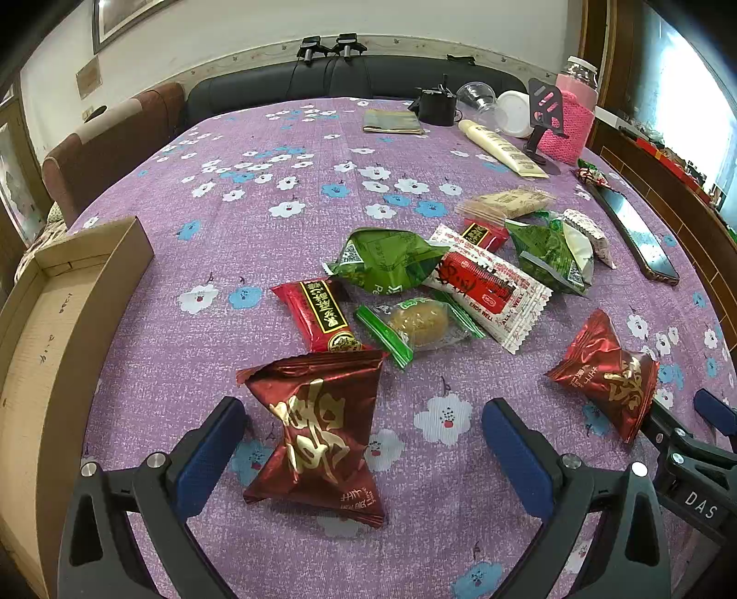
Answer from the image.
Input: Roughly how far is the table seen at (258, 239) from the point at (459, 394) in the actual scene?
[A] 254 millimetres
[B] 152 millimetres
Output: B
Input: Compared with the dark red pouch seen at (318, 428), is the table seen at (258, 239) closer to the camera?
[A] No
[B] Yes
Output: A
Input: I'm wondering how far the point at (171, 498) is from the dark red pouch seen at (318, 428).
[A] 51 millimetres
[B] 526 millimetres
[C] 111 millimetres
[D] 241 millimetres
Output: A
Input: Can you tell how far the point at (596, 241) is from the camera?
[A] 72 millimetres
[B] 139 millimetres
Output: B
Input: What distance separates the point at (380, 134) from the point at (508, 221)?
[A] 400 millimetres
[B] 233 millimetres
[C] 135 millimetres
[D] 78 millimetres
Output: B
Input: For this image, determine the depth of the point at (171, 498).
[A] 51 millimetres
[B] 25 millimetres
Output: A
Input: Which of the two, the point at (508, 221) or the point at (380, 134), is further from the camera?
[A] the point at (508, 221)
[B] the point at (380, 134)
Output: B
